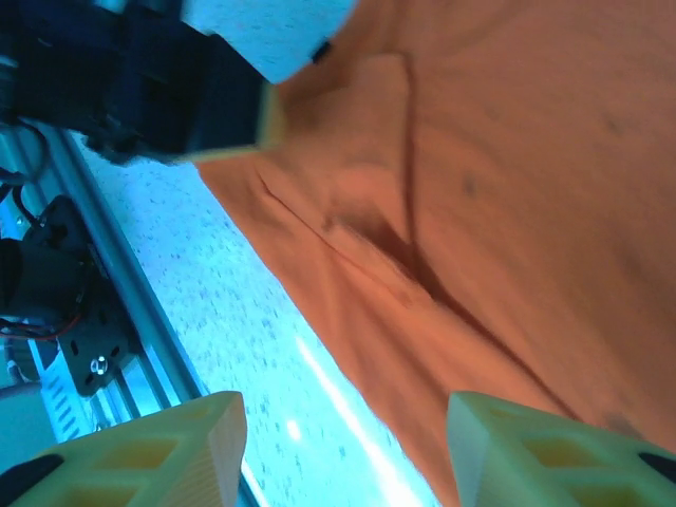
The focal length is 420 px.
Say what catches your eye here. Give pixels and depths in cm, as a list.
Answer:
- rail (142, 290): 34.8 cm

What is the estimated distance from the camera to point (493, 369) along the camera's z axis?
22.5cm

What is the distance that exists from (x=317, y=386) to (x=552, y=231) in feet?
0.552

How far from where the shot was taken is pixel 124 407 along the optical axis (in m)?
0.329

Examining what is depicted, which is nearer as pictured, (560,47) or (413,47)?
(560,47)

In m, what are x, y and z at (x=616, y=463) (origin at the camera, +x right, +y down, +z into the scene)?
(0.041, 0.030, 0.060)

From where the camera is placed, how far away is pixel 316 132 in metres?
0.305

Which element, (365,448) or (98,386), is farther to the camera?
(98,386)

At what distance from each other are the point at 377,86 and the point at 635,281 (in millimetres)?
199

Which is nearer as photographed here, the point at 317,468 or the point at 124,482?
the point at 124,482

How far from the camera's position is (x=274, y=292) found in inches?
11.56

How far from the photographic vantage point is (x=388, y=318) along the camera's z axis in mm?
256

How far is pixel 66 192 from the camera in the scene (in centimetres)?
41.9

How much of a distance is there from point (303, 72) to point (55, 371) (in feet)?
1.124

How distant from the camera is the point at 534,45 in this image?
0.252 m

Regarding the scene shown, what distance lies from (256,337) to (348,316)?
0.072m

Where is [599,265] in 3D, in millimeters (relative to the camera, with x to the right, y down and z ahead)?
(136, 4, 214)

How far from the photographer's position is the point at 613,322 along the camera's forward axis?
207 millimetres
